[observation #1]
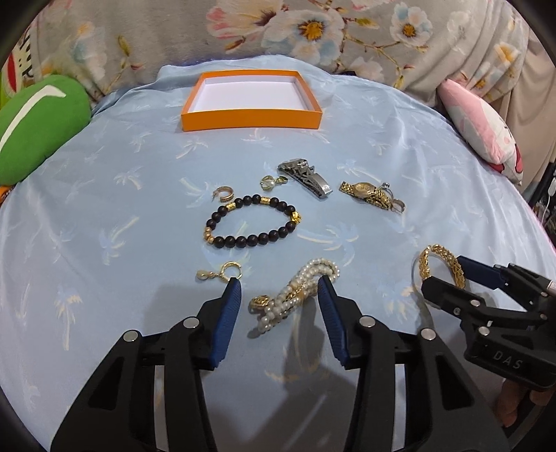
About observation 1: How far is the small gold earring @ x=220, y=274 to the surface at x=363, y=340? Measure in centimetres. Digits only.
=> 10
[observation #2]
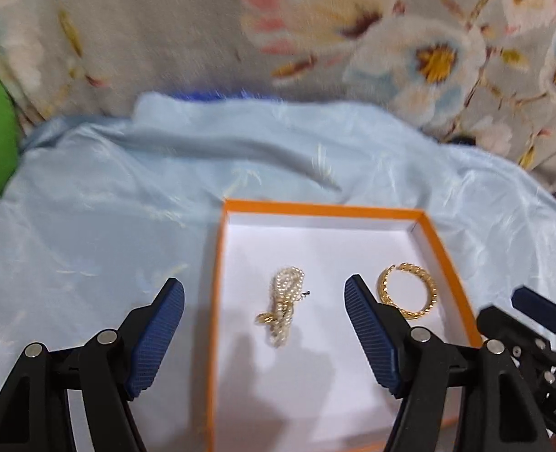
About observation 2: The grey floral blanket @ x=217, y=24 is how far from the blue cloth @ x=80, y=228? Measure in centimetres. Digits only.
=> 26
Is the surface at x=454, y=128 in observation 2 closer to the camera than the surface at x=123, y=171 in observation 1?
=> no
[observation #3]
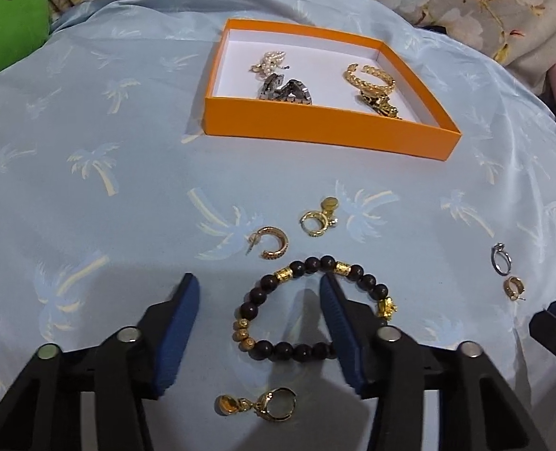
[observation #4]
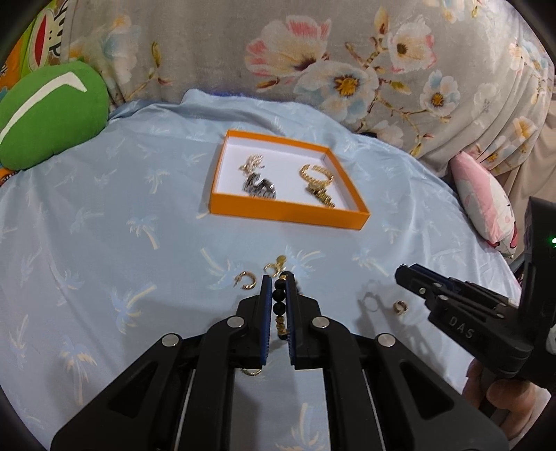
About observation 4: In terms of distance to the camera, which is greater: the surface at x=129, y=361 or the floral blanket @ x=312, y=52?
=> floral blanket @ x=312, y=52
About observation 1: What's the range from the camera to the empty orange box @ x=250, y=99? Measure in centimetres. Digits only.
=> 36
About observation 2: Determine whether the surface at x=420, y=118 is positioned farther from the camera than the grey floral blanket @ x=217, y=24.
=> yes
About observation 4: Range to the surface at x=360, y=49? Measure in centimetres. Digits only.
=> 35
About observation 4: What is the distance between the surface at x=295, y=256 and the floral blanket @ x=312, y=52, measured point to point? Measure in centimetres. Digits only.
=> 46
